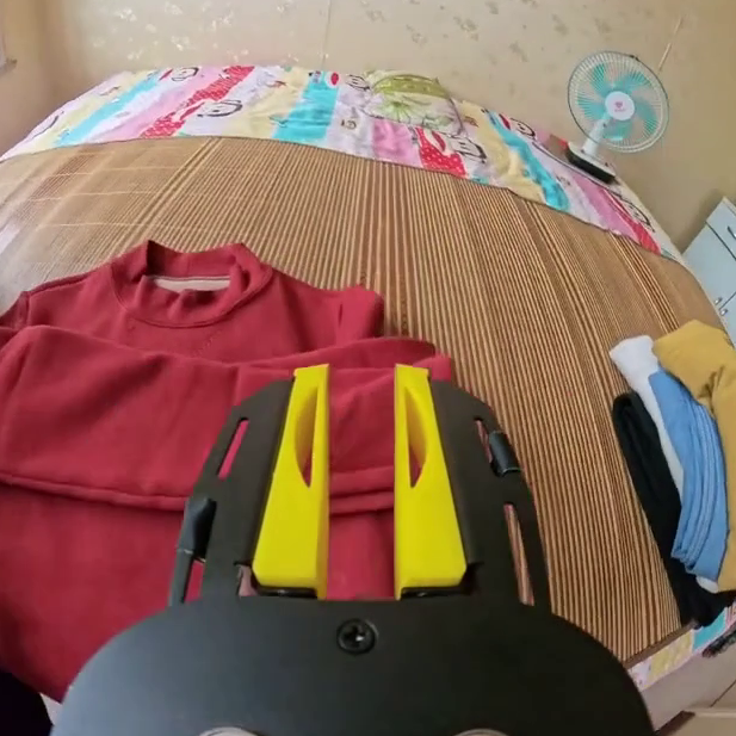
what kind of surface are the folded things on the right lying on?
they're on a brown striped mat that covers a bed.
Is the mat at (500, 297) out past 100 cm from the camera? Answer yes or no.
no
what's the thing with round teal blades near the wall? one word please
fan
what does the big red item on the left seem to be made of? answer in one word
fabric
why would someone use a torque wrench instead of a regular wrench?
a torque wrench lets you tighten a bolt to a specific torque so it isn't too loose or too tight.
